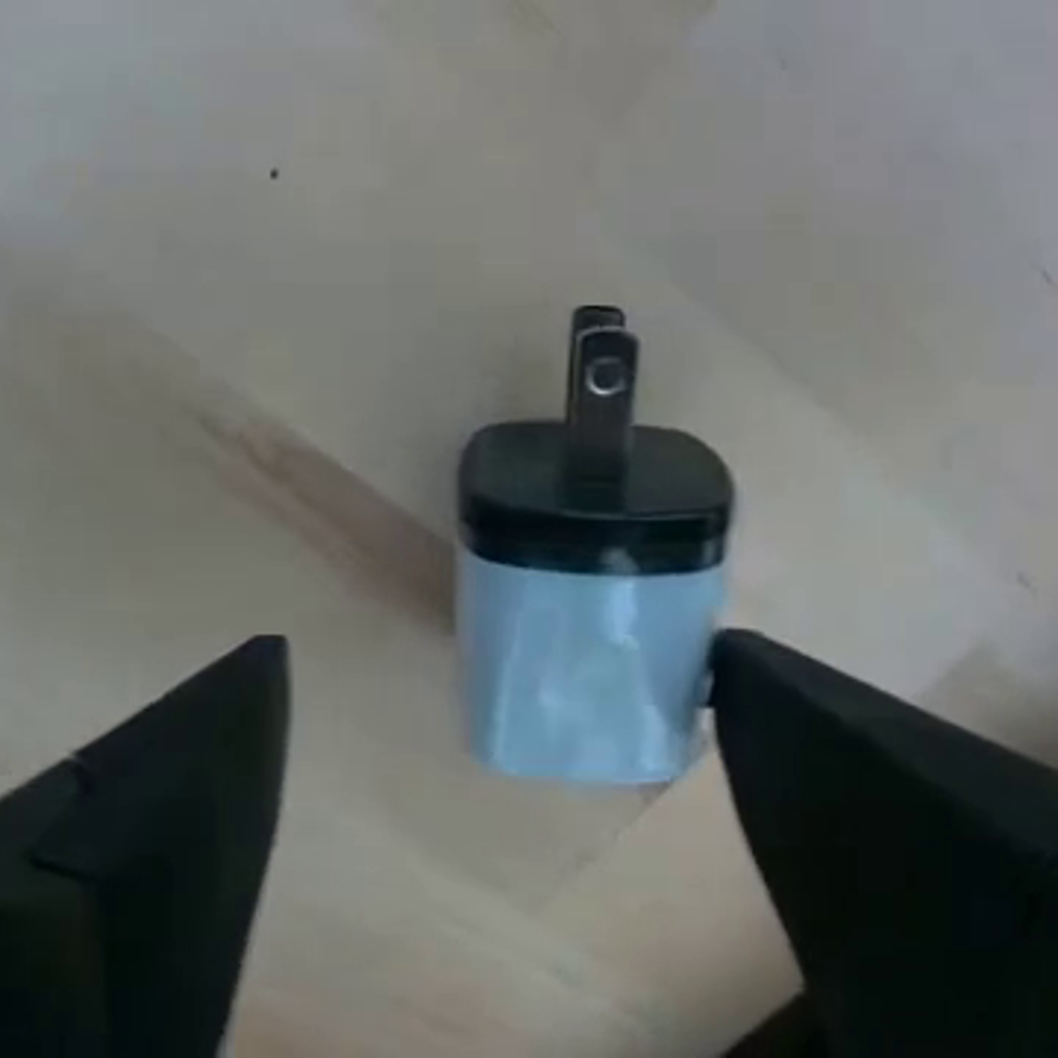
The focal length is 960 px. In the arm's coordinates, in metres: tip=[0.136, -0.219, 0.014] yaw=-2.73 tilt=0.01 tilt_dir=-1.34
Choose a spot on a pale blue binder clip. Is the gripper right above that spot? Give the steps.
Pale blue binder clip: pixel (589, 612)
Spot straight below the gripper: (526, 692)
Offset right in the image ≈ 0.007 m
Offset up in the image ≈ 0.010 m
Image right, in the arm's axes = (cos(yaw), sin(yaw)) = (cos(-2.73), sin(-2.73)) = (-0.916, -0.400)
Image up, in the arm's axes = (-sin(yaw), cos(yaw)) = (0.400, -0.916)
Move = offset right · image right + offset up · image up = 0.007 · (-0.916, -0.400) + 0.010 · (0.400, -0.916) = (-0.002, -0.012) m
New position = tip + move = (0.136, -0.219) + (-0.002, -0.012) = (0.134, -0.231) m
Distance to move = √((-0.002)² + (-0.012)²) = 0.012 m
Lined up (within 0.02 m)? 0.012 < 0.02, so yes
